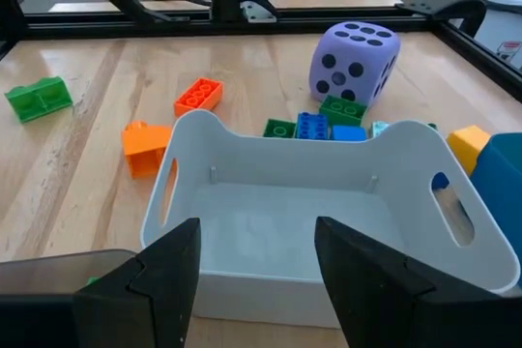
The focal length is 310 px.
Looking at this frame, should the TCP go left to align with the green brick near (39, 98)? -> yes
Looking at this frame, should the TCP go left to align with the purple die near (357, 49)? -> no
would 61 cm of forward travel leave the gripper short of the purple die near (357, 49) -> no
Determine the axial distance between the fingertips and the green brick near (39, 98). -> About 277 mm along the axis.
